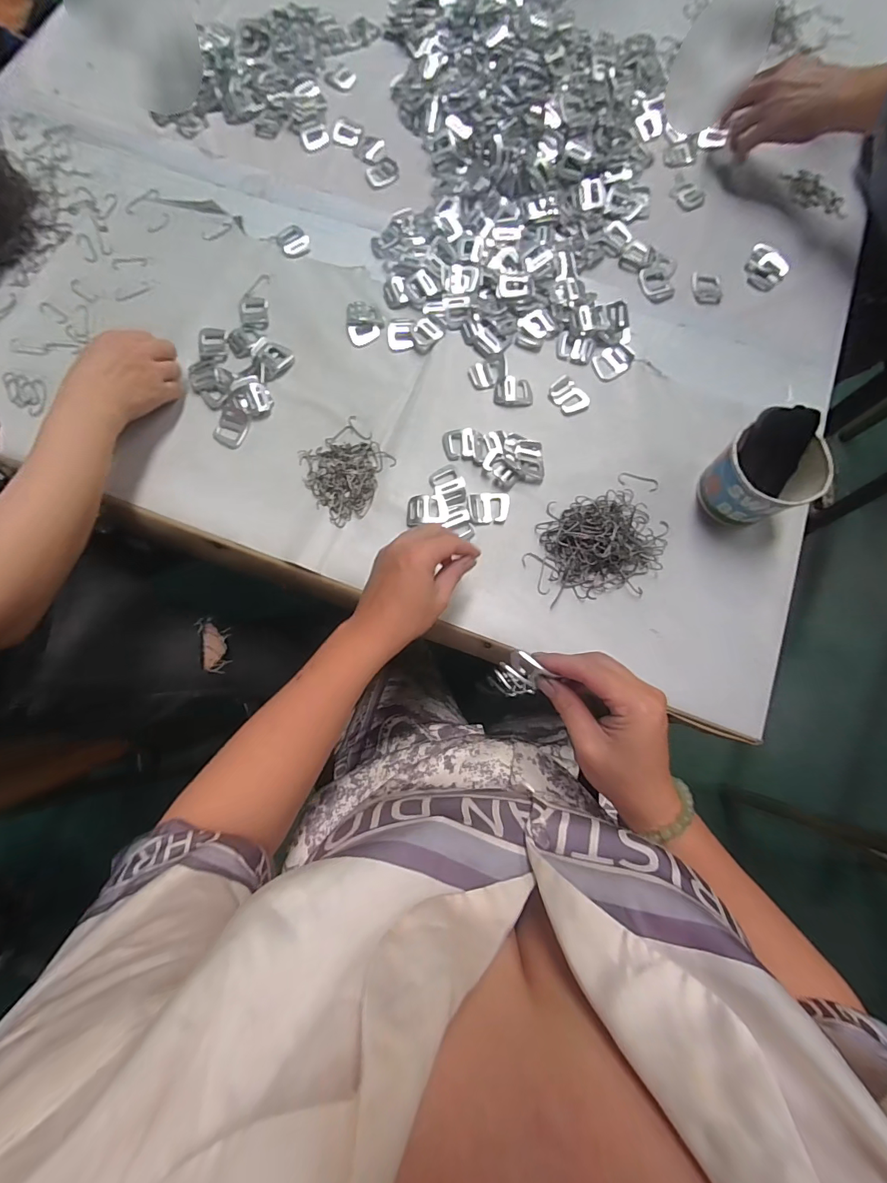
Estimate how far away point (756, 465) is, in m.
0.401
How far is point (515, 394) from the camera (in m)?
0.514
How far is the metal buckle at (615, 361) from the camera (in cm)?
52.3
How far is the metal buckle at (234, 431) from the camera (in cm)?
50.4
